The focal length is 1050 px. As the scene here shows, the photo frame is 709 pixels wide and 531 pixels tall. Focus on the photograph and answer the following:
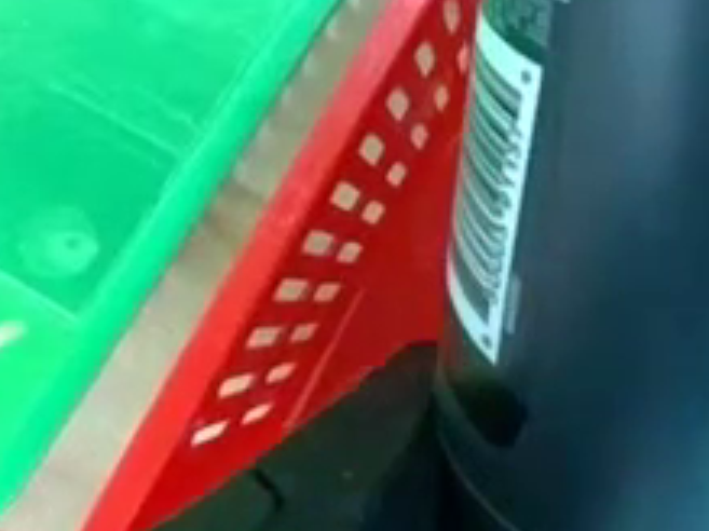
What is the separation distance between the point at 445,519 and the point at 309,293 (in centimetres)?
5.8

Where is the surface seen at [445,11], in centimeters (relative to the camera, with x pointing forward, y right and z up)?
(13.3, 1.2, 3.2)

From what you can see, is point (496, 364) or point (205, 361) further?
point (205, 361)

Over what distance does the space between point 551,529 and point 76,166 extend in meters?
0.13

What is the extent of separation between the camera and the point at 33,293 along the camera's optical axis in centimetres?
18.3

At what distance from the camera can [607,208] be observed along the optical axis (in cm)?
6.2

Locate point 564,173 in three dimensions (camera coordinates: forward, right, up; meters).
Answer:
(0.064, 0.013, 0.006)

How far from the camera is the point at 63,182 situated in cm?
18.2

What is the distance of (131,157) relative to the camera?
181 millimetres

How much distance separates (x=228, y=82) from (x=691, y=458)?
0.424ft

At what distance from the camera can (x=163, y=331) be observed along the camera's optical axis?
0.18m

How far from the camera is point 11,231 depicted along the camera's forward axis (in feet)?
0.60

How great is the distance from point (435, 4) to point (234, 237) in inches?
2.63

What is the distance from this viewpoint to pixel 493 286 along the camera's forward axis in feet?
0.23

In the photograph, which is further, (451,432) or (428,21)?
(428,21)

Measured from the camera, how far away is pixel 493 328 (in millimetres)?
73

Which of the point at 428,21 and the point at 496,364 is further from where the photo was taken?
the point at 428,21

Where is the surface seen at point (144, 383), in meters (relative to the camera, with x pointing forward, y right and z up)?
(0.186, -0.033, -0.019)

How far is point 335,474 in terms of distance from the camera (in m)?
0.08
